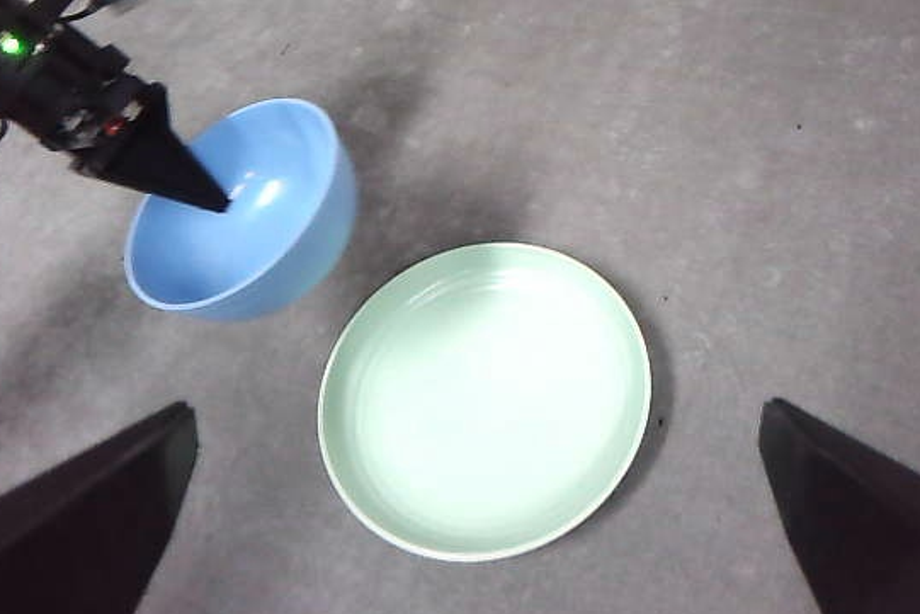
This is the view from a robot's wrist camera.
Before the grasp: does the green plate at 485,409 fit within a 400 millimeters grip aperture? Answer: Yes.
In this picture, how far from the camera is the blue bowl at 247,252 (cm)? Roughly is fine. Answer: Around 45 centimeters.
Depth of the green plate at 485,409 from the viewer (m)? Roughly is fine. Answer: I'd say 0.46 meters.
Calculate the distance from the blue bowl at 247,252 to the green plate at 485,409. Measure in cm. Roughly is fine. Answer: Roughly 17 centimeters.
